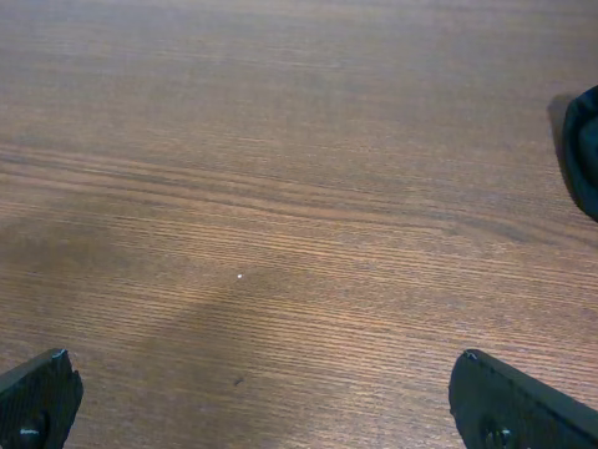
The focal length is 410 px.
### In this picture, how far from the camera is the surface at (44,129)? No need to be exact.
299 mm.

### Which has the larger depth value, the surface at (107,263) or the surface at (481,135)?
The surface at (481,135) sits farther back.

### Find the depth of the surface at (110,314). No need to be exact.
Roughly 213 mm.

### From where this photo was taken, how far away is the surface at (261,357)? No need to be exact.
Estimated at 207 mm.

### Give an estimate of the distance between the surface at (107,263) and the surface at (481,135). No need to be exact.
Somewhere around 290 mm.

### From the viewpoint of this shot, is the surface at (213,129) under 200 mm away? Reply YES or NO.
NO

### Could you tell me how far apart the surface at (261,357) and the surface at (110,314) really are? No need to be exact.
The distance is about 86 mm.

